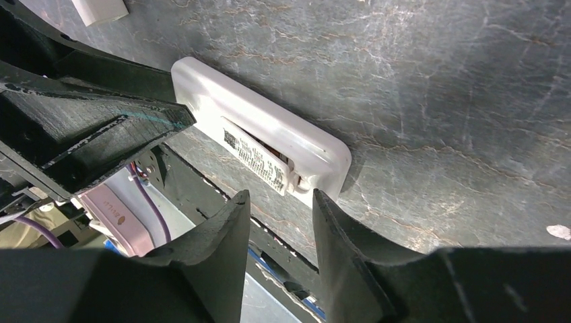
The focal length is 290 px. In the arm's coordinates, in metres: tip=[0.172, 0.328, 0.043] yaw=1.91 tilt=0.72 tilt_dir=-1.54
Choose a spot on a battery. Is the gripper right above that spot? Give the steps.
Battery: pixel (256, 156)
Spot straight below the gripper: (294, 184)
Error right in the picture ≈ -0.026 m
Error up in the picture ≈ 0.007 m
Picture right, in the arm's axes = (cos(yaw), sin(yaw)) = (cos(1.91), sin(1.91)) = (-0.333, 0.943)
Picture up, in the arm's axes = (-sin(yaw), cos(yaw)) = (-0.943, -0.333)
Move = error right × picture right + error up × picture up = -0.026 × (-0.333, 0.943) + 0.007 × (-0.943, -0.333) = (0.002, -0.027) m
Target = tip + move = (0.172, 0.328) + (0.002, -0.027) = (0.174, 0.301) m
Distance to move = √(0.002² + (-0.027)²) = 0.027 m
Lined up (within 0.02 m)? 0.027 ≥ 0.02, so no
